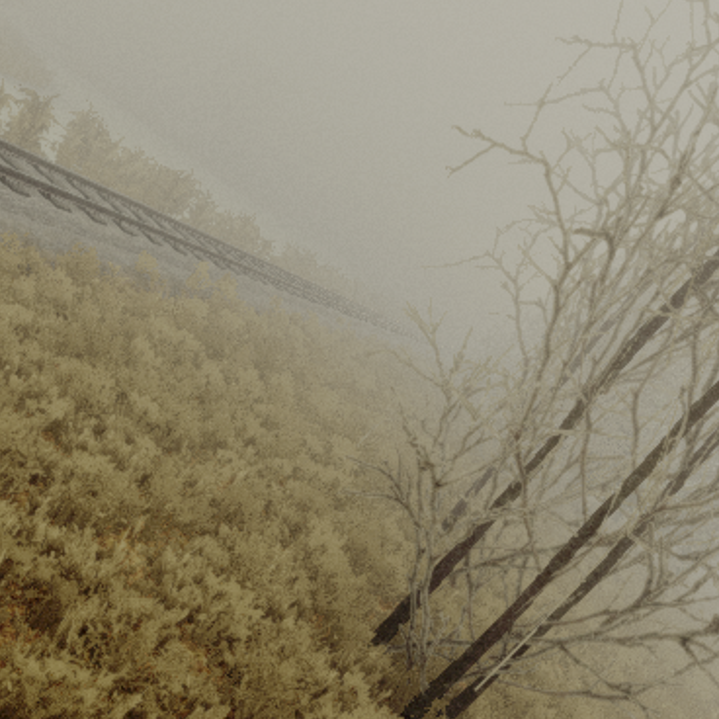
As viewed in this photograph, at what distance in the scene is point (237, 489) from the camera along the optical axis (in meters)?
7.34

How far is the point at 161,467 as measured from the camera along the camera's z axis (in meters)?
6.64

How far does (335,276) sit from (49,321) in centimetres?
2794

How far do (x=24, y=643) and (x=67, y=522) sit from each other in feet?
3.99

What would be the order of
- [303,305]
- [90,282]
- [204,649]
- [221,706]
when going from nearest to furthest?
[221,706]
[204,649]
[90,282]
[303,305]

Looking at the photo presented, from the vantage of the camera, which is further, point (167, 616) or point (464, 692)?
point (464, 692)

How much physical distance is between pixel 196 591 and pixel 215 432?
11.6ft

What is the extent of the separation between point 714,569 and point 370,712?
371 centimetres

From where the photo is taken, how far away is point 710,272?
581cm

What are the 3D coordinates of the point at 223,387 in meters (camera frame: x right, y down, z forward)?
(-2.16, 0.46, 9.82)

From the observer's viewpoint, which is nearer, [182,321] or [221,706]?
[221,706]

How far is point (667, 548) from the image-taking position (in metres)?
6.34

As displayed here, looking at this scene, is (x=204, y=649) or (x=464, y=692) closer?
(x=204, y=649)

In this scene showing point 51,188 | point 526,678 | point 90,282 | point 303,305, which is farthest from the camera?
point 303,305

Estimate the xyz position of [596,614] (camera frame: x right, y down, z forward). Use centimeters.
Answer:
(217, 235, 573)

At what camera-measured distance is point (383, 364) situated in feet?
81.3

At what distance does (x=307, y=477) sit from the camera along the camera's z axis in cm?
945

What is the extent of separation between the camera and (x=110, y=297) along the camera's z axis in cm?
942

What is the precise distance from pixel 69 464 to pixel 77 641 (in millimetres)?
1933

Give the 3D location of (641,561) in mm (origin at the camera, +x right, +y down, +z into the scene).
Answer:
(2926, 2113, 6530)

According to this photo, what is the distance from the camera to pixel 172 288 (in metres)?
13.0

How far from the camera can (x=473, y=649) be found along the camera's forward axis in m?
5.78

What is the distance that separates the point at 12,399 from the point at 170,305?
19.3 ft
